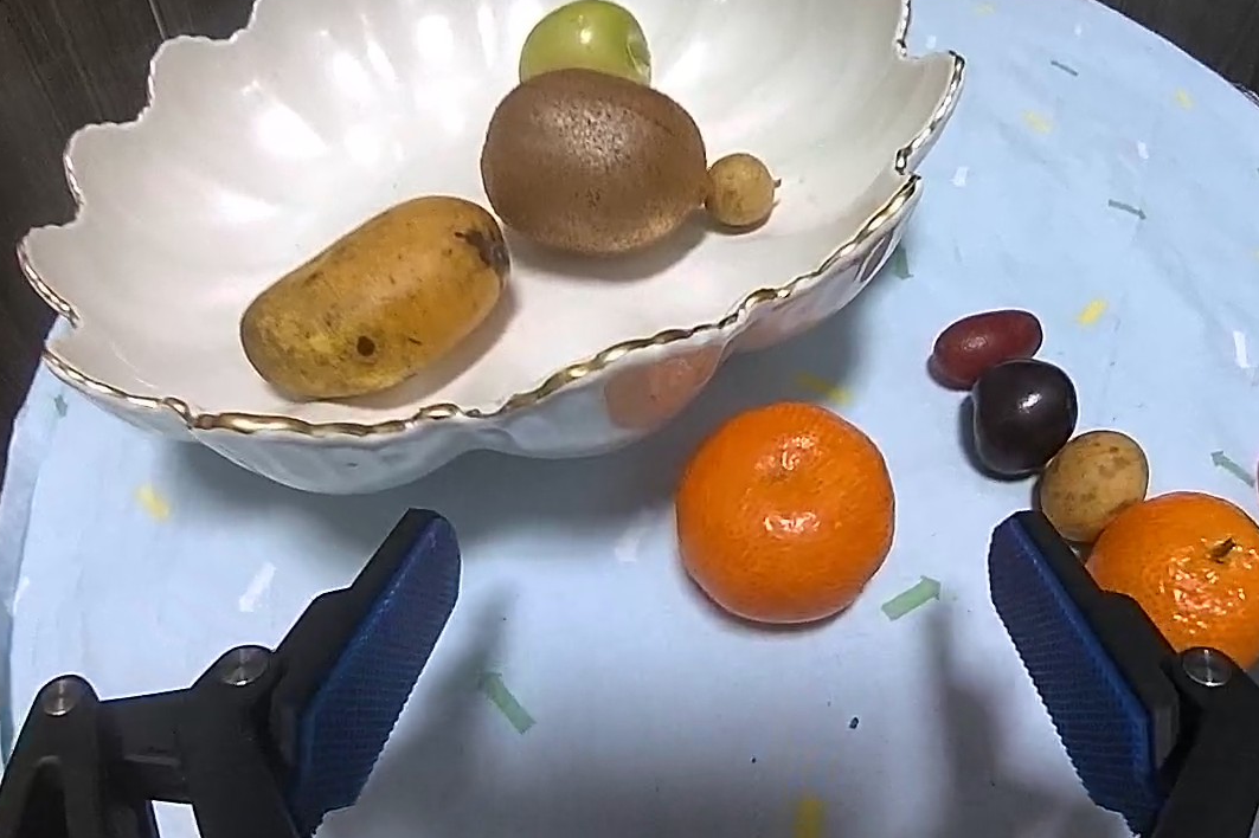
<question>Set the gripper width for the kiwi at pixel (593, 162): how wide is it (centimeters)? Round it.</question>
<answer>6cm</answer>
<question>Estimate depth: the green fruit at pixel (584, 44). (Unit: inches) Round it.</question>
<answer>9in</answer>
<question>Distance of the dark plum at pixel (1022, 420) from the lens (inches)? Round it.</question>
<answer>6in</answer>
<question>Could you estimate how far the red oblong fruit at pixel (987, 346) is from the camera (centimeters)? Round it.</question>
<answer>18cm</answer>
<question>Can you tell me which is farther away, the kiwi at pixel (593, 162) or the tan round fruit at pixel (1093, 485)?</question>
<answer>the kiwi</answer>
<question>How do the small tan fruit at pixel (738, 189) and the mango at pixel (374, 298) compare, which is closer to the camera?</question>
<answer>the mango</answer>
